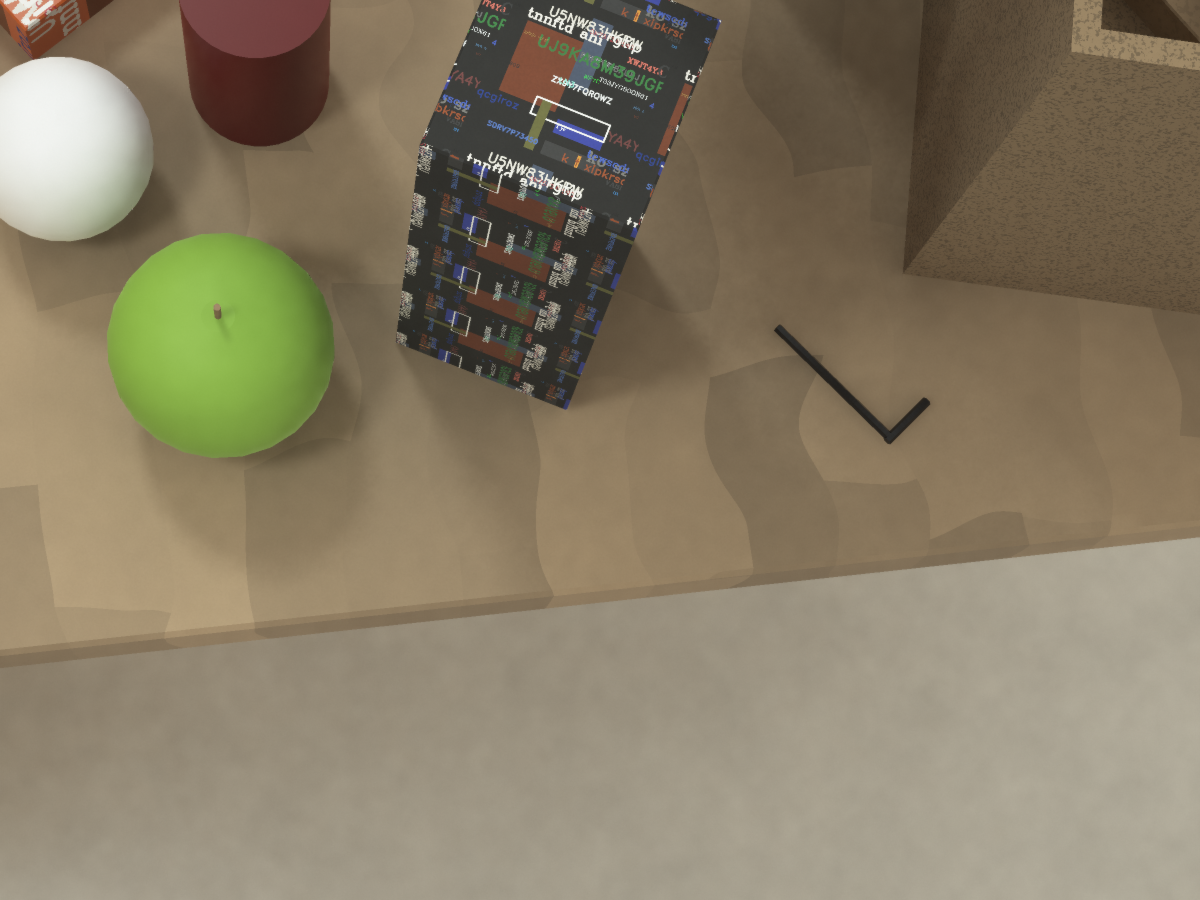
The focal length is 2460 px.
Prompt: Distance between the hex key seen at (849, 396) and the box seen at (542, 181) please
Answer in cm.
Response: 24.8 centimetres

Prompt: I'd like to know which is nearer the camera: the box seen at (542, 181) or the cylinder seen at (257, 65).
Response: The box

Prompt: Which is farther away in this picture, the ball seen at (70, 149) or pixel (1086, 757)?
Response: Pixel (1086, 757)

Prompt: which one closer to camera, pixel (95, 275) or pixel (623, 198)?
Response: Pixel (623, 198)

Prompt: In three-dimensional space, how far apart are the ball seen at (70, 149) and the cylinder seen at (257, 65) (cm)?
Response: 7.2 centimetres

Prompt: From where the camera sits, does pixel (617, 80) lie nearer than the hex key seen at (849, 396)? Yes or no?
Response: Yes

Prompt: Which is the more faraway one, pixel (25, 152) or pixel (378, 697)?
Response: Pixel (378, 697)

